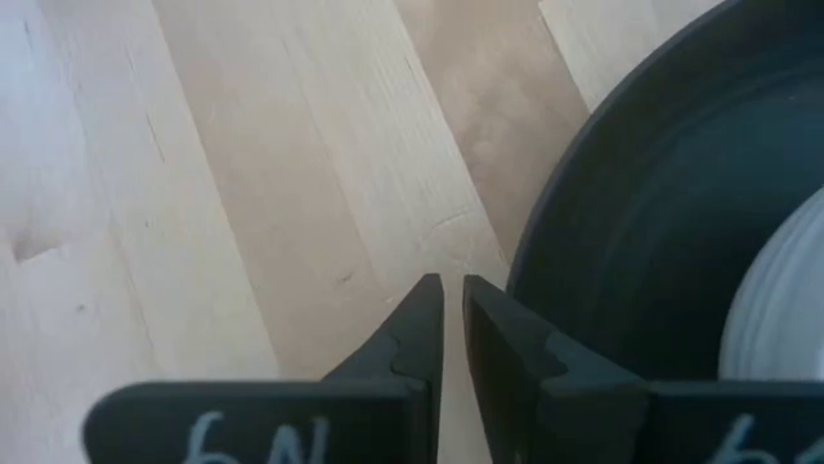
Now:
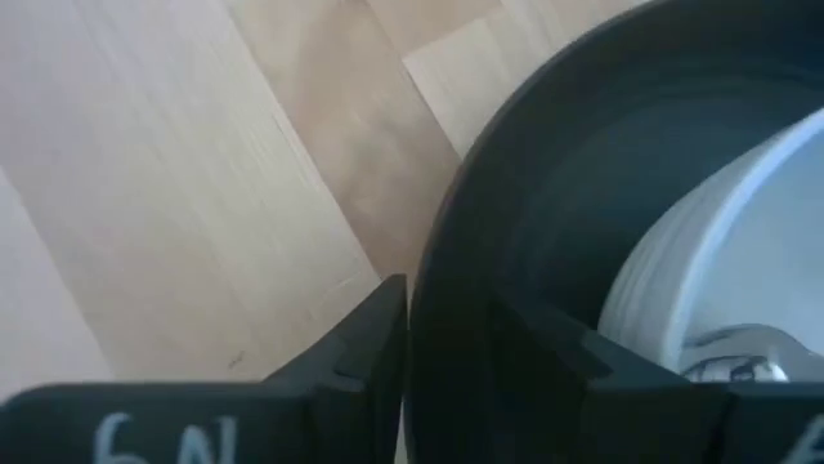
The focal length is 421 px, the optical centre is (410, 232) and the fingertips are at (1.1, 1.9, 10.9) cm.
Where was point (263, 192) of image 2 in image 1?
[389, 127]
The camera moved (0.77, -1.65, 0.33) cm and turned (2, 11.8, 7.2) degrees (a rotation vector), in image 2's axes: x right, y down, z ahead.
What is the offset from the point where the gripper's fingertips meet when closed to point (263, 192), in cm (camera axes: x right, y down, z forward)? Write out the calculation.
In image 1: (389, 127)
Lens distortion: small
Without the rotation = (389, 127) rotated by (-2, -11.8, -7.2) degrees = (288, 148)
Disparity in y = 148 - 192 = -44 px
Pixels from centre = 148 - 232 = -84 px
Depth = (focal length * move down - pixels from centre * move ahead) / disparity = (421 * (-1.65) - (-84) * 0.33) / (-44) = (-694.65 - (-27.72)) / (-44) = -666.93 / (-44) = 15.2 cm
Right of the camera = (x - centre x) * depth / focal length = (263 - 410) * 15.2 / 421 = -5.3 cm
Down from the camera = (y - centre y) * depth / focal length = (192 - 232) * 15.2 / 421 = -1.4 cm
From the fingertips = (right, down, depth) - fingertips = (-5.3, -1.4, 15.2) - (1.1, 1.9, 10.9) = (-6.4, -3.3, 4.3) cm
Between the fingers? no
